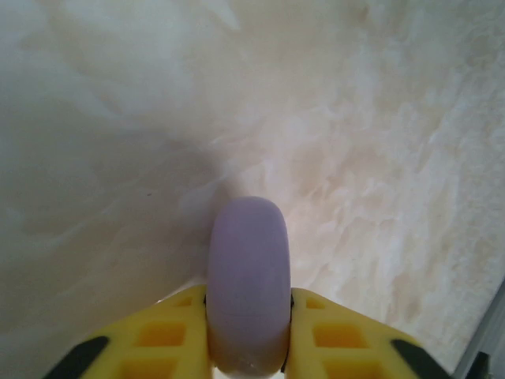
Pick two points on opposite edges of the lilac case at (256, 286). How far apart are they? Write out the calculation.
Physical span: about 1.9 cm
Opposite edges: (207, 286), (289, 286)
Apparent span = 289 - 207 = 82 px
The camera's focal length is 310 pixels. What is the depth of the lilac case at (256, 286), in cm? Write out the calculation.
Depth = focal length * physical span / apparent span = 310 * 1.9 / 82 = 7.2 cm
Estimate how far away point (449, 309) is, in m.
0.300
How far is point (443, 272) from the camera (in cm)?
27.6
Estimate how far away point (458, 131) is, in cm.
25.6
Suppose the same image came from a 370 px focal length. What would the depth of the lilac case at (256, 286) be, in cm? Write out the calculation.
Depth = focal length * physical span / apparent span = 370 * 1.9 / 82 = 8.6 cm
